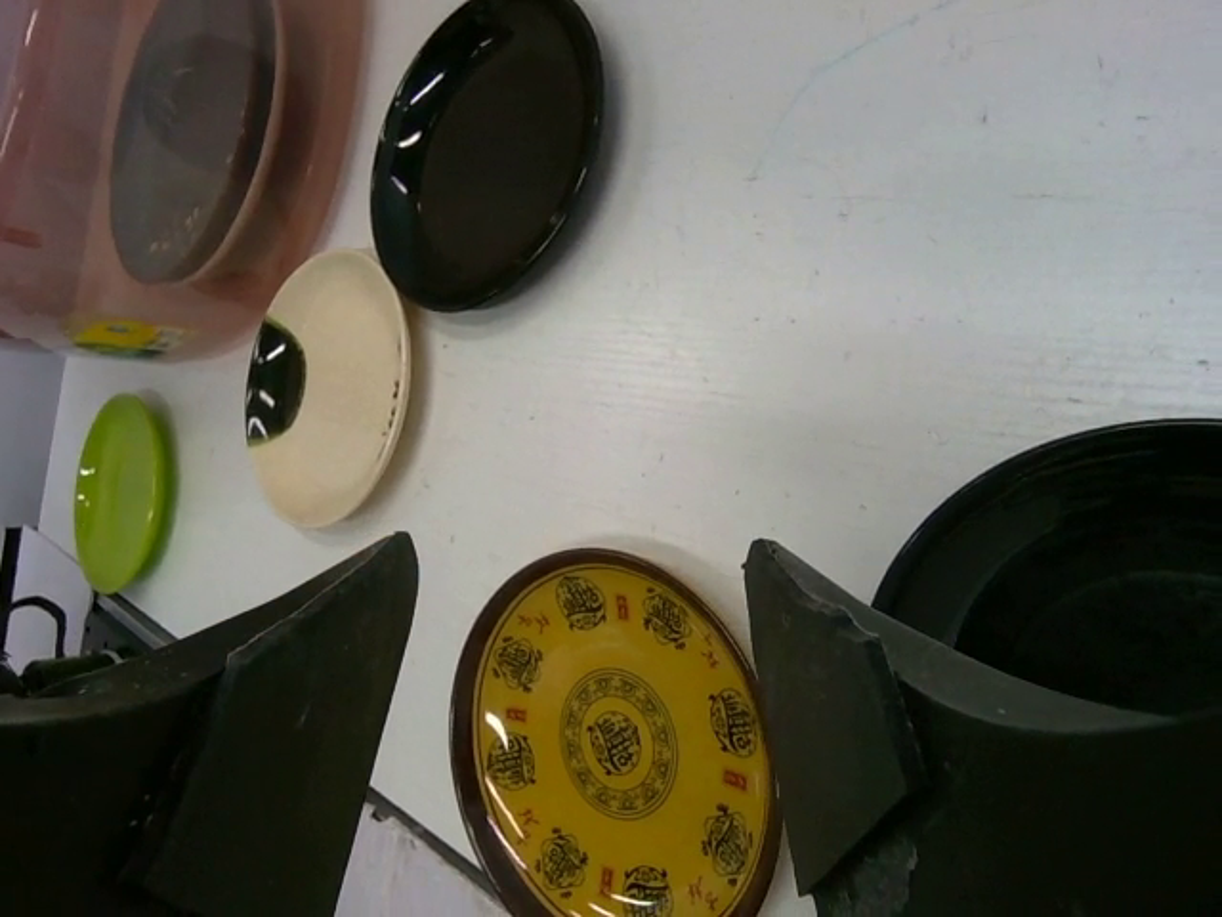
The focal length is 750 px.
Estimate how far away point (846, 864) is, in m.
0.087
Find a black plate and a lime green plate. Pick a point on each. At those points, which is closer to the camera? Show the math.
Black plate: pixel (493, 119), depth ≈ 34.7 cm
Lime green plate: pixel (125, 467), depth ≈ 57.5 cm
Comparison: 34.7 < 57.5
Closer: black plate
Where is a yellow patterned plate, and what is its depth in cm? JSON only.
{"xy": [608, 753], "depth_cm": 28.3}
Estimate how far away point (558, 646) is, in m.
0.302
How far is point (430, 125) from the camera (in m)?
0.370
